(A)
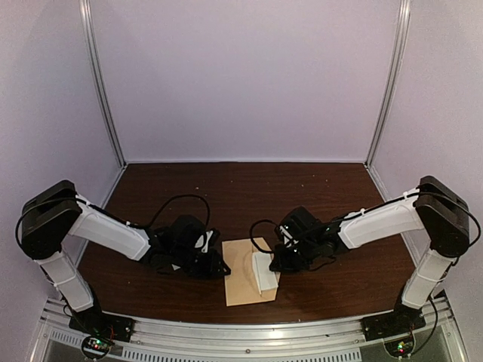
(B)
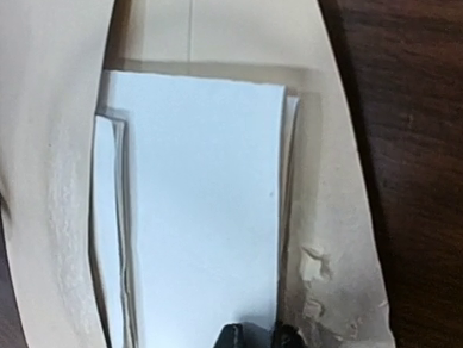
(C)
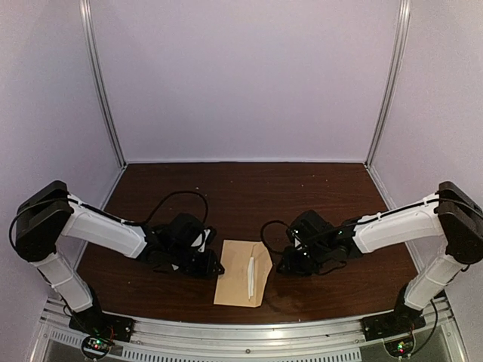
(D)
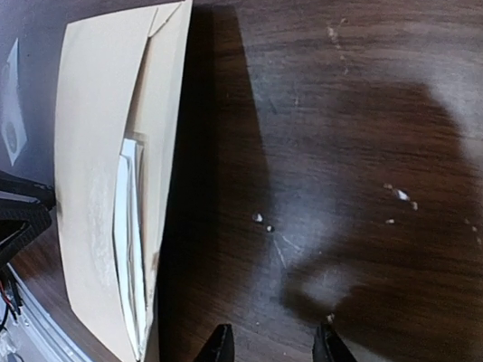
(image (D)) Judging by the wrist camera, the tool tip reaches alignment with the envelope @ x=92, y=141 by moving up.
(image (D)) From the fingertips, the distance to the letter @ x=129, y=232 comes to 8.4 cm.
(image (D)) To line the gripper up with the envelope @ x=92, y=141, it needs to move 9.4 cm left.
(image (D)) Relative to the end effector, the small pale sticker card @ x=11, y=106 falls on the left.
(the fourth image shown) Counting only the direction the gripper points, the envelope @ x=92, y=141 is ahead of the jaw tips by 7.5 cm.
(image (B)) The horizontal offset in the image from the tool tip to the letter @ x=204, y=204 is 1.3 cm left.
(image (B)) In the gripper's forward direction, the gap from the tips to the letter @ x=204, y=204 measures 1.7 cm.
